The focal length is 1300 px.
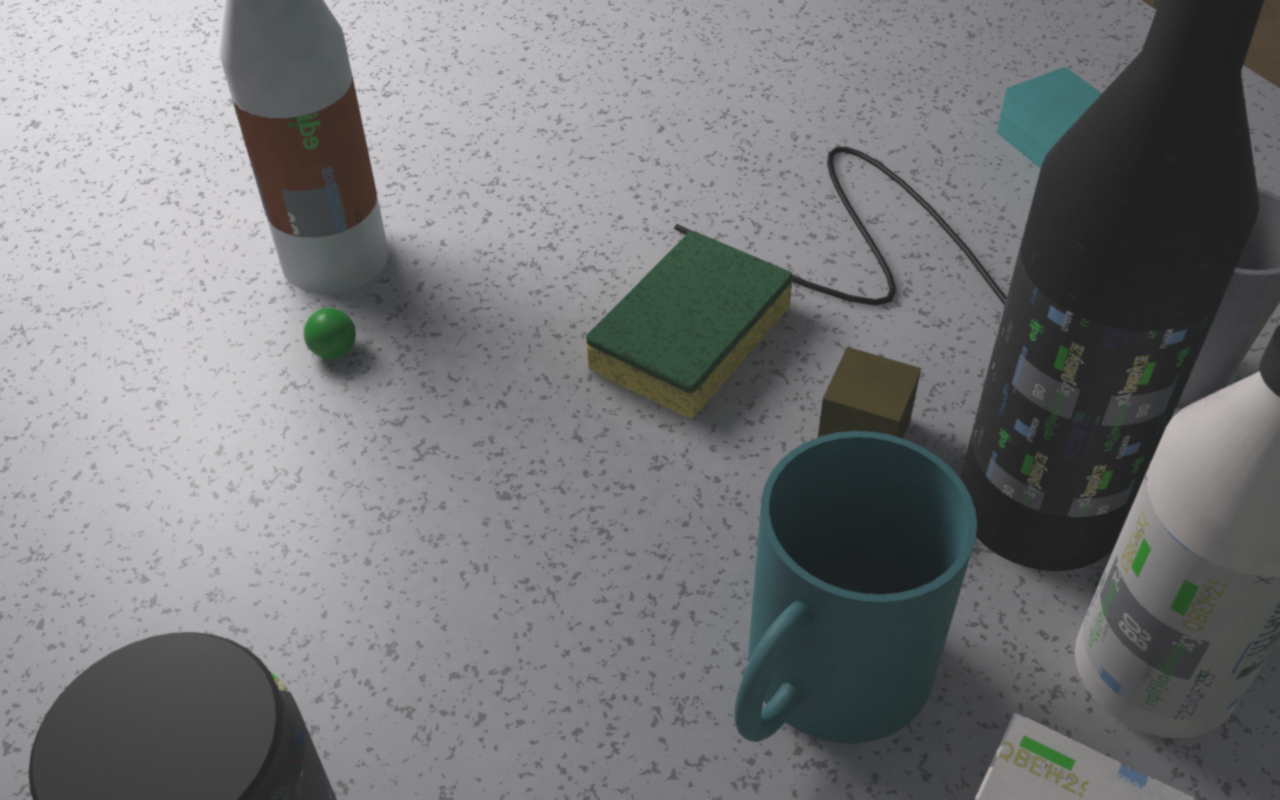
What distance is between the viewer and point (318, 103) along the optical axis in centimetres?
62.9

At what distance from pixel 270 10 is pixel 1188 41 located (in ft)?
1.295

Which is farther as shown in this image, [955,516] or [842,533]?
[842,533]

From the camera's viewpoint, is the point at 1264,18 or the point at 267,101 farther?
the point at 1264,18

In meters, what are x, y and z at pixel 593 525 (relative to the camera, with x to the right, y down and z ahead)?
(-0.022, 0.058, 0.603)

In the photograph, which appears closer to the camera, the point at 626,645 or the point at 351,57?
the point at 626,645

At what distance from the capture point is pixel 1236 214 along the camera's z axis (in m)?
0.444

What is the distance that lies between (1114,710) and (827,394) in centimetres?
18.3

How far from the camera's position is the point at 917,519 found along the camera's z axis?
521 mm

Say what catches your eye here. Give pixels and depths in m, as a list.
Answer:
- mug [858,543]: 0.551 m
- ball [329,333]: 0.659 m

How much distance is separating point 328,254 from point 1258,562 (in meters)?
0.471

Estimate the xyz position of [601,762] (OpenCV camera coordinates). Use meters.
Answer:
(-0.015, 0.145, 0.523)

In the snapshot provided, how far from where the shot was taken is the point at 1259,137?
0.794 m

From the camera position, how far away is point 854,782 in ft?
1.690

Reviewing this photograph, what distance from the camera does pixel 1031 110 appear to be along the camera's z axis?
0.764 metres

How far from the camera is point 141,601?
578mm

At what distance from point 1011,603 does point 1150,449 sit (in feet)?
0.300

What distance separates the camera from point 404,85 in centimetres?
84.6
